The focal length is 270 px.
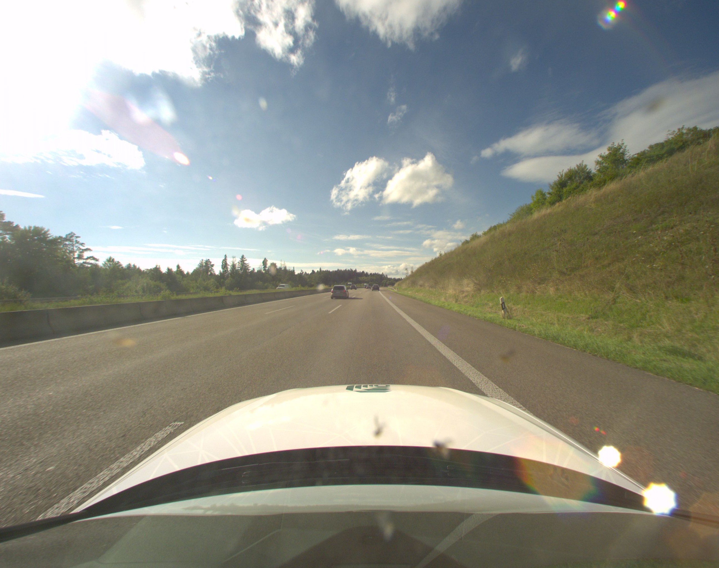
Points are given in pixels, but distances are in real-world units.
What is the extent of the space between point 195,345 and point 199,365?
2.19 metres

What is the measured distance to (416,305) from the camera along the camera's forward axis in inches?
750

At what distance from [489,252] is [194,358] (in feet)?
111

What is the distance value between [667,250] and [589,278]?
2.32 m

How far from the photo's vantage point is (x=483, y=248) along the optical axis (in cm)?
3705

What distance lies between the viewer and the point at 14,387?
4167mm

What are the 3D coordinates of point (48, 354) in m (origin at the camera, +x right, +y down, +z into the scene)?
(-7.30, 1.64, 6.23)

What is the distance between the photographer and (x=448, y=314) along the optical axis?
13297mm

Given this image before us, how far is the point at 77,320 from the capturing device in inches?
385

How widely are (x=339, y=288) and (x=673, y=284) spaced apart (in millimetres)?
23514

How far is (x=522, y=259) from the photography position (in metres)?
20.0

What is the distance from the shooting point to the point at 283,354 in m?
5.98

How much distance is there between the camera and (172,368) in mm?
5151

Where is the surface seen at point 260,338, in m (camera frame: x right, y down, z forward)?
(-3.04, 1.61, 7.83)

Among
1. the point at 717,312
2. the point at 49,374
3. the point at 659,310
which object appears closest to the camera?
the point at 49,374

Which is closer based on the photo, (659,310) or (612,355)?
(612,355)

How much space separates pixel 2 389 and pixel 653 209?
73.3 ft

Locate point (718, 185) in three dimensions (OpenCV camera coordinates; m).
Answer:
(14.83, -4.00, 11.28)

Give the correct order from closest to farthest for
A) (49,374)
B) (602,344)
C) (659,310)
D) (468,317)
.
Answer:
(49,374) → (602,344) → (659,310) → (468,317)

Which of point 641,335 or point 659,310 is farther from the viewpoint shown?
point 659,310

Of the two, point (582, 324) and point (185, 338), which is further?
point (582, 324)

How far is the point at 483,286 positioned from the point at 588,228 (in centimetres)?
728

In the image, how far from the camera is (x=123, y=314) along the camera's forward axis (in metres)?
11.7
